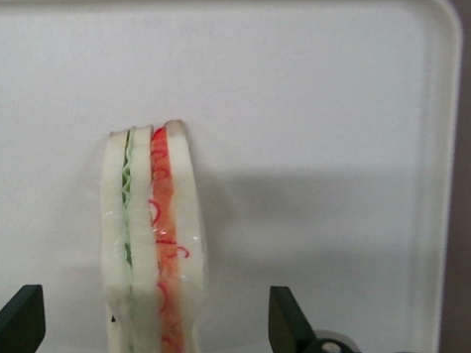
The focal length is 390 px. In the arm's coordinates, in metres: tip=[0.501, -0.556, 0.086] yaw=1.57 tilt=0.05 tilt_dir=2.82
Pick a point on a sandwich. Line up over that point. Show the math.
Sandwich: at (153, 252)
Spot straight below the gripper: (160, 286)
Error right in the image ≈ -0.004 m
Error up in the image ≈ 0.011 m
Image right, in the arm's axes = (cos(yaw), sin(yaw)) = (cos(1.57), sin(1.57)) = (0.001, 1.000)
Image up, in the arm's axes = (-sin(yaw), cos(yaw)) = (-1.000, 0.001)
Move = error right × image right + error up × image up = -0.004 × (0.001, 1.000) + 0.011 × (-1.000, 0.001) = (-0.011, -0.004) m
New position = tip + move = (0.501, -0.556) + (-0.011, -0.004) = (0.490, -0.560) m
Distance to move = √((-0.011)² + (-0.004)²) = 0.012 m
Lined up before moving (within 0.02 m)? 0.012 < 0.02, so yes
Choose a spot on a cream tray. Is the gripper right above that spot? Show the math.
Cream tray: at (343, 124)
Spot straight below the gripper: (160, 286)
Error right in the image ≈ 0.111 m
Error up in the image ≈ 0.068 m
Image right, in the arm's axes = (cos(yaw), sin(yaw)) = (cos(1.57), sin(1.57)) = (0.001, 1.000)
Image up, in the arm's axes = (-sin(yaw), cos(yaw)) = (-1.000, 0.001)
Move = error right × image right + error up × image up = 0.111 × (0.001, 1.000) + 0.068 × (-1.000, 0.001) = (-0.068, 0.111) m
New position = tip + move = (0.501, -0.556) + (-0.068, 0.111) = (0.433, -0.445) m
Distance to move = √((-0.068)² + 0.111²) = 0.130 m
Lined up (within 0.02 m)? 0.130 ≥ 0.02, so no
